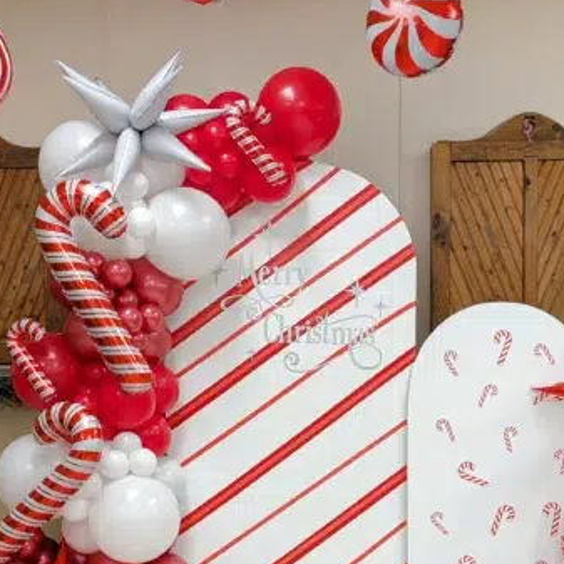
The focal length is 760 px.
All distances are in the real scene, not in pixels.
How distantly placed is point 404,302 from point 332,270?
278mm

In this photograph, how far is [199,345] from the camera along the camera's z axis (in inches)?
108

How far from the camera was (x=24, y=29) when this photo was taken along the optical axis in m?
3.33

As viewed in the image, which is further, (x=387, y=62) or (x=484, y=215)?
(x=484, y=215)

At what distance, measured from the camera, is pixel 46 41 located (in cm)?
332

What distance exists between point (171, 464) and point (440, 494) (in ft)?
3.06

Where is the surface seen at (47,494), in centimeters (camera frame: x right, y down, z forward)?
(-72, 66, 245)

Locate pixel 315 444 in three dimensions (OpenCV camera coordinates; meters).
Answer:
(0.12, 0.57, 2.70)

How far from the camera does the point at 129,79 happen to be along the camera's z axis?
130 inches

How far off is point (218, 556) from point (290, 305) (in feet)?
3.03

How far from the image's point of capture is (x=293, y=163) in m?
2.60

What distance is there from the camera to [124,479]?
249 centimetres

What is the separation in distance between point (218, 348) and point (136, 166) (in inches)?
27.1

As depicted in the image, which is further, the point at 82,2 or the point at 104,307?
the point at 82,2

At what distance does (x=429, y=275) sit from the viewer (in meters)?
3.15

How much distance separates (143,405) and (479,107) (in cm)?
181

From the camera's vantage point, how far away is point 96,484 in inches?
98.9

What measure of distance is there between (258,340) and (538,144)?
4.40 ft

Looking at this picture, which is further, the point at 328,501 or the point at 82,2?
the point at 82,2

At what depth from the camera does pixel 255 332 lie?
2.72 m

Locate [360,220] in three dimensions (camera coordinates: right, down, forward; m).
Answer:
(0.28, -0.22, 2.68)
